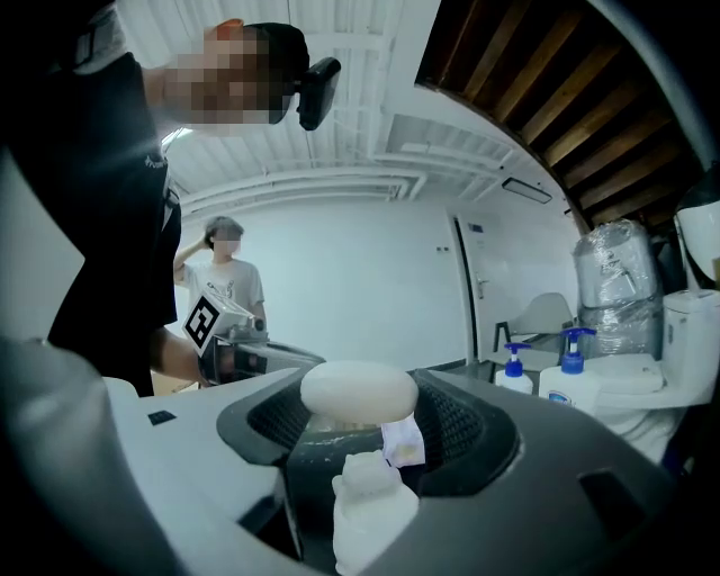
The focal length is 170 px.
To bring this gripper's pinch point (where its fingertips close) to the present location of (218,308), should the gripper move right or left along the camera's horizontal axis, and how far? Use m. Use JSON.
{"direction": "left", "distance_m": 0.161}

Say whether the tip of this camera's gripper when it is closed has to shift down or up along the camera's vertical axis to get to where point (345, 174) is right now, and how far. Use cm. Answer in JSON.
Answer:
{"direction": "up", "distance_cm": 128.7}

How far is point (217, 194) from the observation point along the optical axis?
156.7cm

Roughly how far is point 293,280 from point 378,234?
1141 millimetres

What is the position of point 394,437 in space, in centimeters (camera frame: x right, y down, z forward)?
(5.1, 22.2, 20.2)

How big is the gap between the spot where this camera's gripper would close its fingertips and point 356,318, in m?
1.754

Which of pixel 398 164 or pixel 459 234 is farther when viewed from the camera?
pixel 459 234

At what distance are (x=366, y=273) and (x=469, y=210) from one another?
6.044 ft

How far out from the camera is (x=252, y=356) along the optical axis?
16.3cm

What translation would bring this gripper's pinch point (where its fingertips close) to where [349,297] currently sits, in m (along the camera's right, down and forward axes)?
(-0.114, 0.056, 1.758)

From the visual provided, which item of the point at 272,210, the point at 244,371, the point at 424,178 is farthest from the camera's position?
the point at 272,210

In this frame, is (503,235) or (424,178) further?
(503,235)

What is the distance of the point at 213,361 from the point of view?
14.7cm

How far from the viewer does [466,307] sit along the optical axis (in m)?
1.932

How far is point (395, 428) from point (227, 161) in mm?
2619

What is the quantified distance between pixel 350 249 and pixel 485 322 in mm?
1906

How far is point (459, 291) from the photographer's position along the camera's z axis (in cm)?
196.5

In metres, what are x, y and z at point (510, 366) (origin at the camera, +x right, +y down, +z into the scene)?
(0.252, 0.132, 0.216)

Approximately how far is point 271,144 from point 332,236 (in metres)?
1.257

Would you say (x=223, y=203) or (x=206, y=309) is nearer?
(x=206, y=309)

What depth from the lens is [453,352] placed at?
6.114ft

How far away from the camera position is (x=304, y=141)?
1.436 meters

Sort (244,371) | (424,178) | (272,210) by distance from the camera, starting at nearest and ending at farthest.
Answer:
(244,371) < (424,178) < (272,210)

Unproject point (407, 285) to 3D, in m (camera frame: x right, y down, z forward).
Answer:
(0.551, -0.029, 1.928)

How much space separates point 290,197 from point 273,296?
1.210 metres

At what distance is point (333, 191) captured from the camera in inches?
74.52

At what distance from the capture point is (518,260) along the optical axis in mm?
2055
